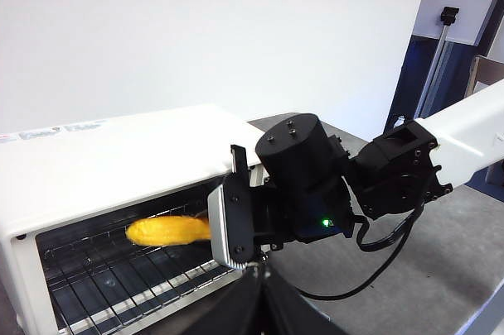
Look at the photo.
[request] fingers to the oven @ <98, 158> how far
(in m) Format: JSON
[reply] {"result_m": 0.356}
